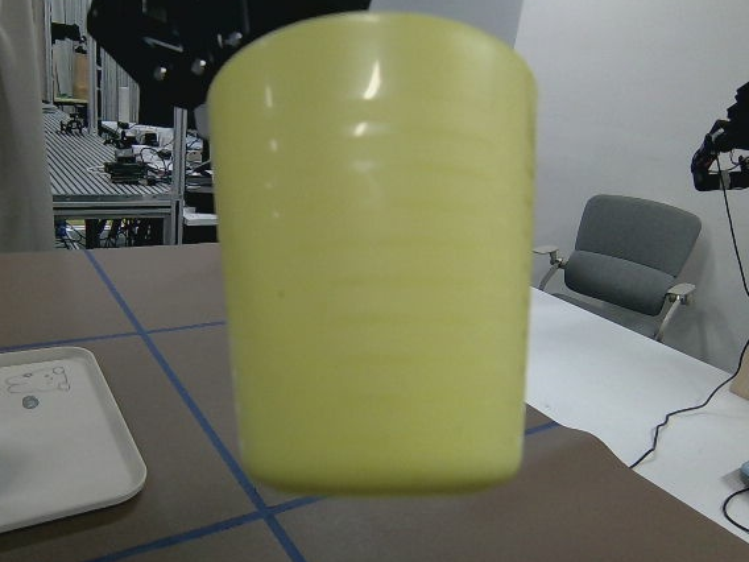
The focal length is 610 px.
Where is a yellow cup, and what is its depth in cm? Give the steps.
Pixel: (372, 133)
Endpoints: (371, 13), (371, 492)
Size in the image = 492 - 13 = 479 px
Physical size ≈ 9.1 cm
Depth = focal length · physical size / size in the image = 610 · 9.1 / 479 = 11.6 cm
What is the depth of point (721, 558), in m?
0.554
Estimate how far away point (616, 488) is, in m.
0.638
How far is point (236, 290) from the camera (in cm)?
13.2
